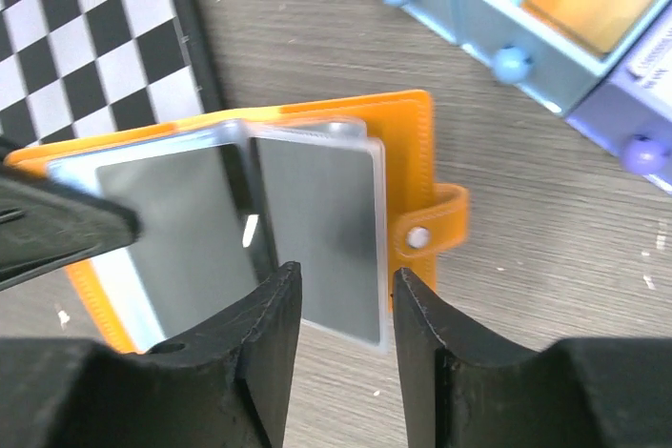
> How far should the end effector advance along its axis to be level with the blue tray located at (558, 57)? I need it in mm. Roughly is fine. Digits only.
85
> the checkered board located at (71, 66) less than 600 mm from the end effector fingertips
yes
> Relative to the hand, does the blue tray located at (558, 57) fall on the left or right?
right
